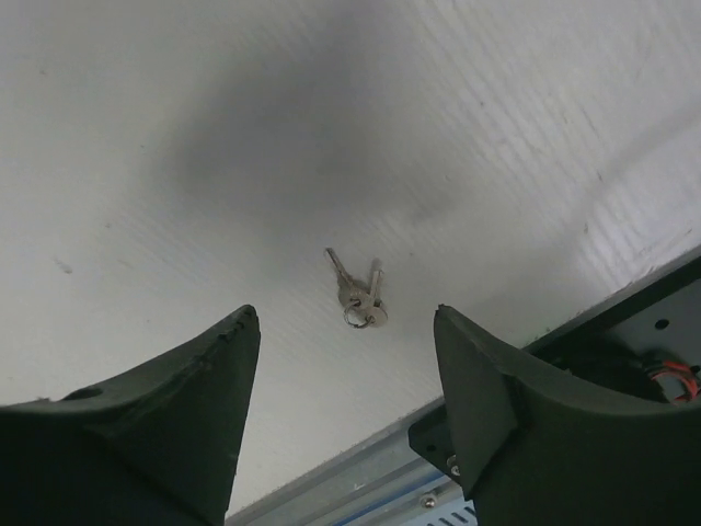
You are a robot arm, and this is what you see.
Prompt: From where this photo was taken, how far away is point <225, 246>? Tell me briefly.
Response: 7.6 inches from the camera.

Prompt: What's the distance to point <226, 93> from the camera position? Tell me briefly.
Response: Roughly 6.3 inches from the viewpoint.

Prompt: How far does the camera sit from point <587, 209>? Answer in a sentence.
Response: Its depth is about 7.1 inches.

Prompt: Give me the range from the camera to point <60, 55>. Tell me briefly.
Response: Close to 6.1 inches.

